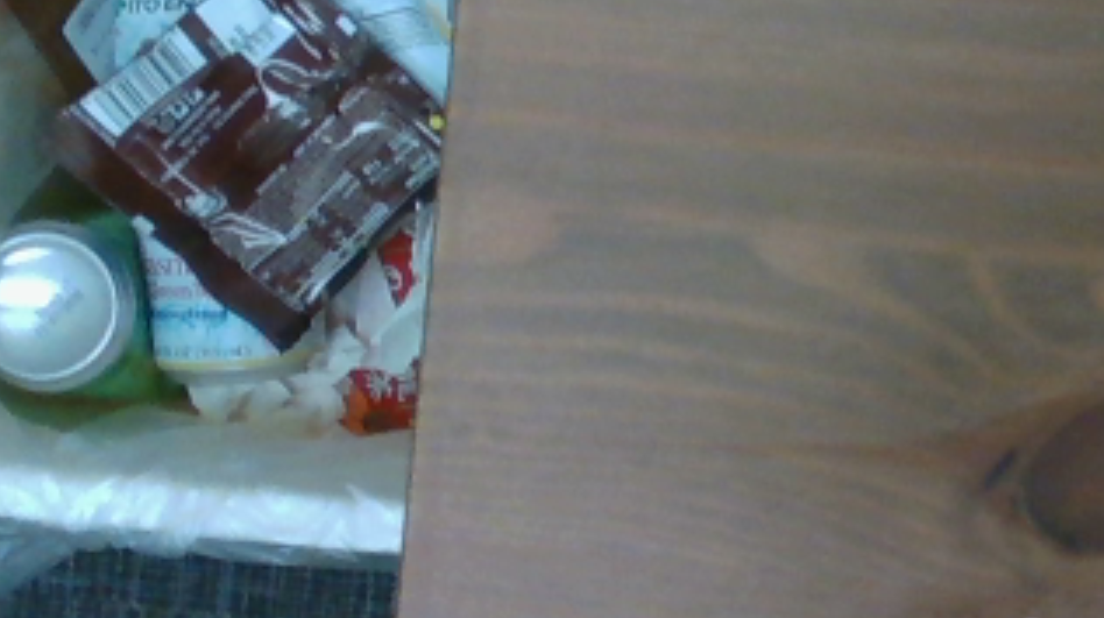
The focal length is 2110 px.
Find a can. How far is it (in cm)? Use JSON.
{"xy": [61, 326], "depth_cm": 68.0}
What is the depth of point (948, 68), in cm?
27.9
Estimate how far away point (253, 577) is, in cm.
101.5
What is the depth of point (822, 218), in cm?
28.1
